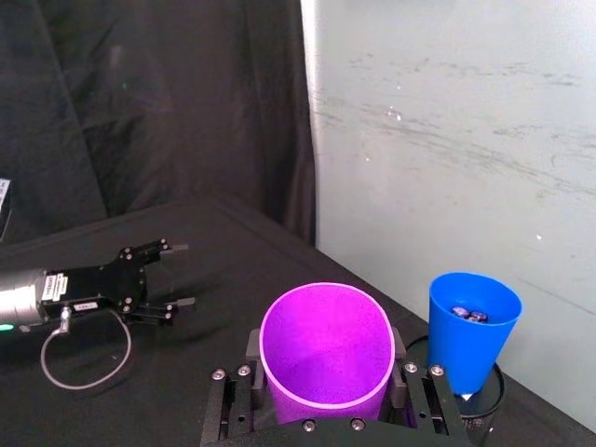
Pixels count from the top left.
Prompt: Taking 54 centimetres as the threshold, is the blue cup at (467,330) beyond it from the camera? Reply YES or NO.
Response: NO

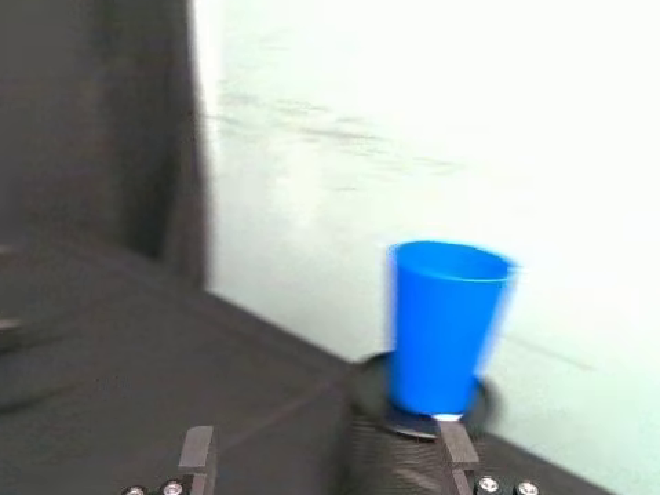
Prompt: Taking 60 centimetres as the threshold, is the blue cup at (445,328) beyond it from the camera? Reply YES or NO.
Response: NO

